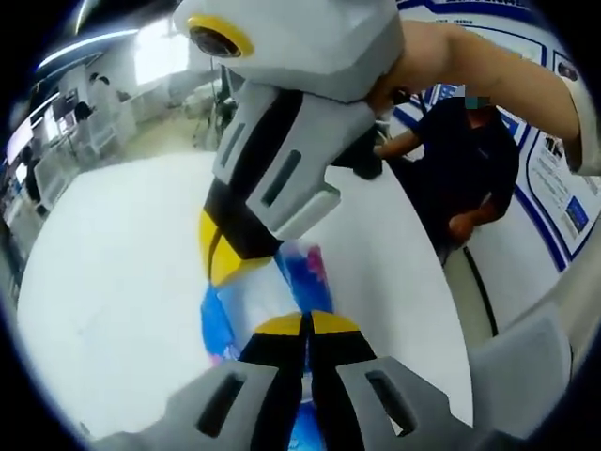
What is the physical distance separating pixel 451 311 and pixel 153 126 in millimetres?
4321

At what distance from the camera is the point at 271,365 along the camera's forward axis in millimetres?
57

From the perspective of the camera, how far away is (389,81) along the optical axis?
0.06 meters

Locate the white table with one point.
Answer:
[103, 254]

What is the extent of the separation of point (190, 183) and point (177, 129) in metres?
2.97

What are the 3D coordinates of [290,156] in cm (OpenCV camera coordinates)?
(-0.7, -2.7, 7.6)

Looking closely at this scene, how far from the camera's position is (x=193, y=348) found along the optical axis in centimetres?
16.4

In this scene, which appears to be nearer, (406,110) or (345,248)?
(345,248)

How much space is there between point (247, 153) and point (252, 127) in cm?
1.4

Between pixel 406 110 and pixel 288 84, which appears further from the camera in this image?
pixel 406 110

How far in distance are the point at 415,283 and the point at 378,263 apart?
0.214ft

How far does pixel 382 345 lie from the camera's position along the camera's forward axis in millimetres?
191

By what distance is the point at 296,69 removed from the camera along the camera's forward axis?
5.0 cm

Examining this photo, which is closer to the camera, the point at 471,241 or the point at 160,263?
the point at 160,263

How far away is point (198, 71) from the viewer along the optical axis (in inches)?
99.44

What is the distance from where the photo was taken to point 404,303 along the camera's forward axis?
22.9 centimetres

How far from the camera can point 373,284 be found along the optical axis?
0.25 metres

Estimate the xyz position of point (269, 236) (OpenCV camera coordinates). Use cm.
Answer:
(-1.7, 0.6, 9.0)
